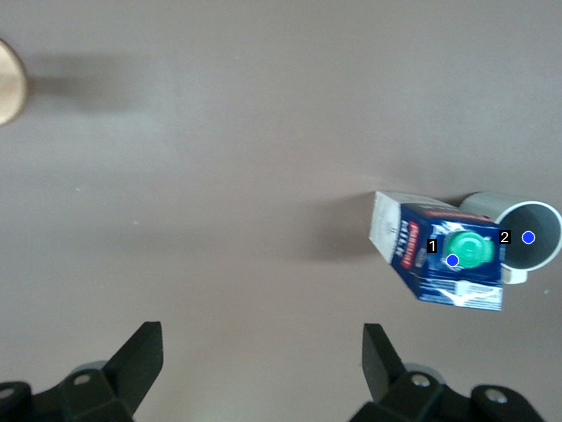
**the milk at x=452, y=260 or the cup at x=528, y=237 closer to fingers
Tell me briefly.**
The milk is the nearer one.

